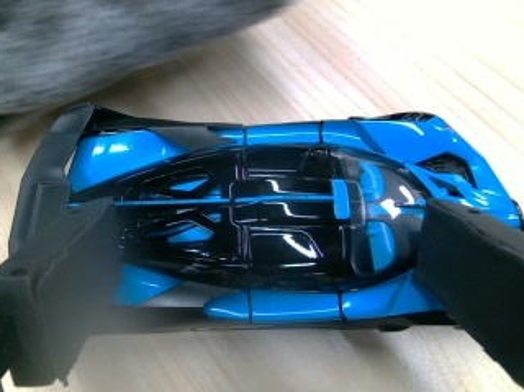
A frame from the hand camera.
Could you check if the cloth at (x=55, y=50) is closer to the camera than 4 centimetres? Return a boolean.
false

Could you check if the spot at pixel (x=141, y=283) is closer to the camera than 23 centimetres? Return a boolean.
true

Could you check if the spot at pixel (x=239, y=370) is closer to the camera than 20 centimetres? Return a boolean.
true

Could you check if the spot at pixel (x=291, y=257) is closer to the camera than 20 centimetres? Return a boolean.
true

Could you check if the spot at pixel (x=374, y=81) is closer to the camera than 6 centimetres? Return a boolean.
false

